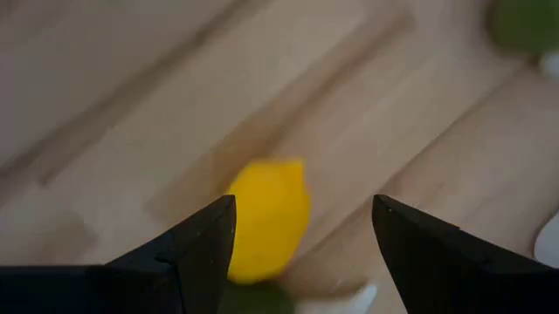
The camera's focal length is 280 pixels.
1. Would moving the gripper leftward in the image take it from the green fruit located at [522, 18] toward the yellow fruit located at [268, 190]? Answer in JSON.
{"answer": "yes"}
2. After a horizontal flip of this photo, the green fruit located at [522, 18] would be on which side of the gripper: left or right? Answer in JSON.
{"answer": "left"}
